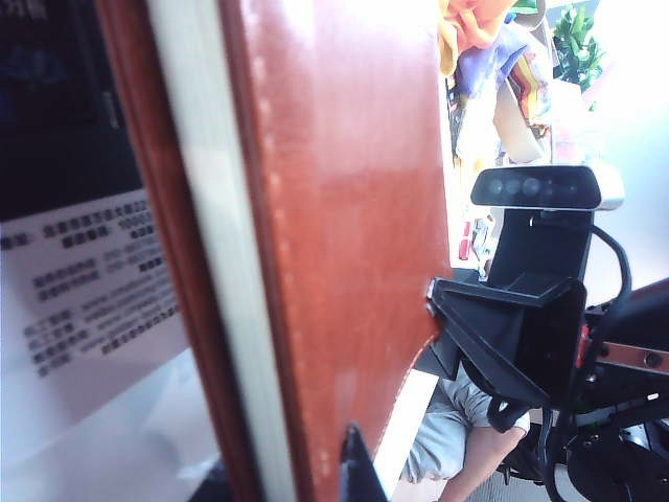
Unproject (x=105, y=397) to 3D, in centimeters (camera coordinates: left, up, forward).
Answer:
(7.4, -4.5, 14.7)

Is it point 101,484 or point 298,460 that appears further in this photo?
point 101,484

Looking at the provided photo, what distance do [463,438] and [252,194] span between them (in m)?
1.667

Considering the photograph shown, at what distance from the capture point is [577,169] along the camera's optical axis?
0.759ft

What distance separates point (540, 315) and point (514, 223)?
0.055 meters

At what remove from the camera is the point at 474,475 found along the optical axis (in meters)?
1.494

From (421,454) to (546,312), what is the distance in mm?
1483

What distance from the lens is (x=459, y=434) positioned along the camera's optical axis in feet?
5.153

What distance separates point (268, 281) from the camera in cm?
6.8

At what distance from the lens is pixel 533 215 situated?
246 mm

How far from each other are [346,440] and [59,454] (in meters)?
0.091

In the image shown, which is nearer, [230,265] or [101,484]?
[230,265]

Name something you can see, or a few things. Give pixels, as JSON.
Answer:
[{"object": "red book", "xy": [335, 231]}, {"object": "black book", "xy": [73, 126]}]

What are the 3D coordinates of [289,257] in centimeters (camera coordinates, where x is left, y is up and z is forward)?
(0.8, -0.1, 7.1)

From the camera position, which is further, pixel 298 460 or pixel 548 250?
pixel 548 250

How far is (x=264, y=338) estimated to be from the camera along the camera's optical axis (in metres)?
0.070

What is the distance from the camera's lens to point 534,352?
22.0 centimetres

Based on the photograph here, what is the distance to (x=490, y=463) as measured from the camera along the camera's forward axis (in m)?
1.475
